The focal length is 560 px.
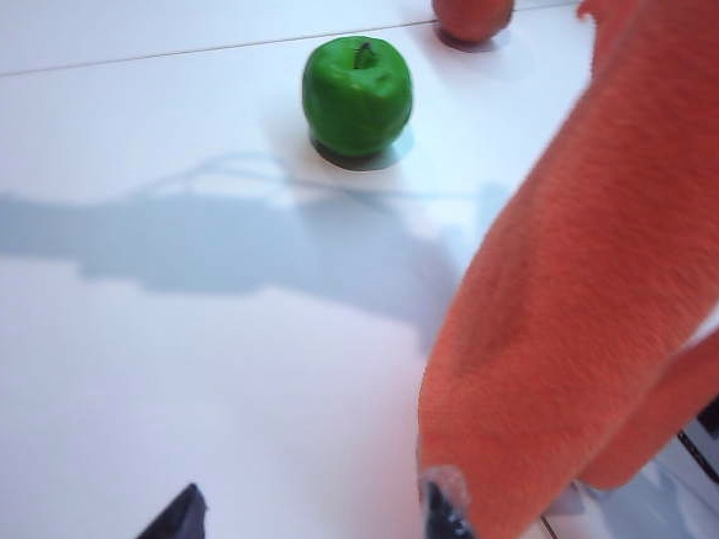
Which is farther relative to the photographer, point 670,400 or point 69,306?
point 69,306

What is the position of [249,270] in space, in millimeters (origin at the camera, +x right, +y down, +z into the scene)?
(-70, 1, 361)

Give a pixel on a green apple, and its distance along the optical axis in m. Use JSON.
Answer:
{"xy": [355, 93], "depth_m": 0.372}

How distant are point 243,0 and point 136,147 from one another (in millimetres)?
205

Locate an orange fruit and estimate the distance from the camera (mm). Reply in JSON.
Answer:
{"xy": [472, 5], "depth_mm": 478}

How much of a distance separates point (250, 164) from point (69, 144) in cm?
12.7

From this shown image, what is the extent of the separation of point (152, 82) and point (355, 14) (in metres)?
0.203

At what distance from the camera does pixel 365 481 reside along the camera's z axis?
11.61 inches

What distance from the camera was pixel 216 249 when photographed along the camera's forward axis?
367mm

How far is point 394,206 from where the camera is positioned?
405mm

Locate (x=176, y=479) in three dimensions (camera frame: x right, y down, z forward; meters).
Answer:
(-0.092, 0.106, 0.286)

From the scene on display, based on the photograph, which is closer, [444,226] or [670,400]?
[670,400]

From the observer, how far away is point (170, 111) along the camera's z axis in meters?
0.434

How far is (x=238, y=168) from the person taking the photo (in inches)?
16.12

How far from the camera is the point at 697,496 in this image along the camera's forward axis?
0.300 meters

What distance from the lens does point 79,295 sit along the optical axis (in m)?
0.338

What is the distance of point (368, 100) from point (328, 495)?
0.244m

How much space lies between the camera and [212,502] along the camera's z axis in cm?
28.1

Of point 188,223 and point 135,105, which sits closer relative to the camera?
point 188,223
